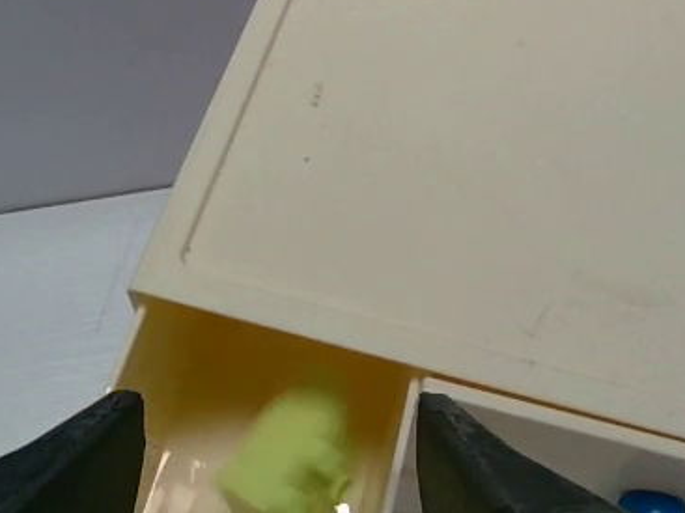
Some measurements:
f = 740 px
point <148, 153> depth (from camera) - 46.3 centimeters.
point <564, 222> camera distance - 20.4 centimeters.
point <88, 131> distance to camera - 43.6 centimeters.
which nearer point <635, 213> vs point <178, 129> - Point <635, 213>.
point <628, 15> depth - 25.0 centimeters.
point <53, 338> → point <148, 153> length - 12.9 centimeters.
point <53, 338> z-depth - 42.7 centimeters.
